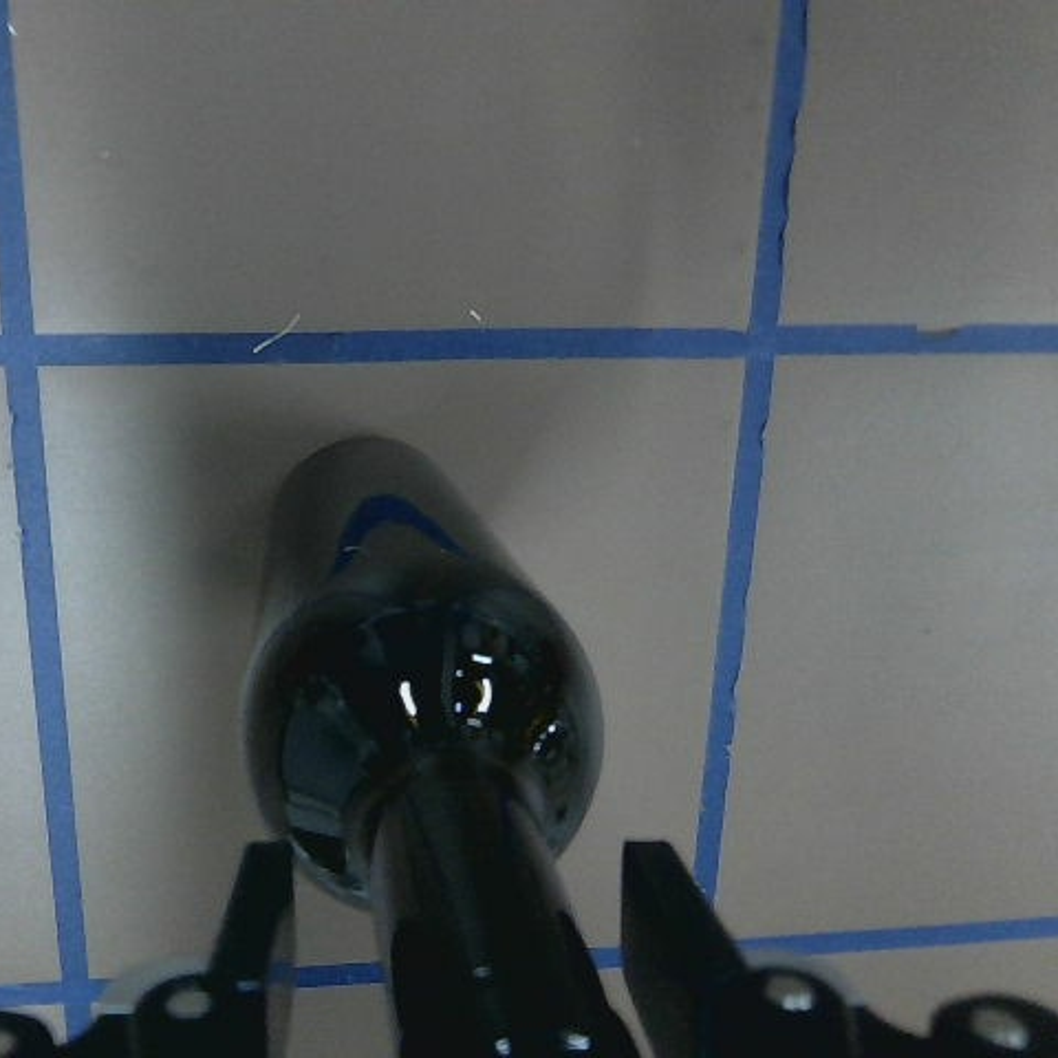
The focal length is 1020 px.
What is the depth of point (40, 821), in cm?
36.2
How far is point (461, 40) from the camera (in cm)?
30.5
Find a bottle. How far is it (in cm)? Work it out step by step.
Position in the image: (422, 710)
Edges: (251, 771), (600, 736)
Size in pixels = sqrt((600 - 251)^2 + (771 - 736)^2) = 351 px
Real size: about 6.7 cm
Distance = focal length * real size / size in pixels = 1020 * 6.7 / 351 = 19.5 cm
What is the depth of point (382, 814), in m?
0.166
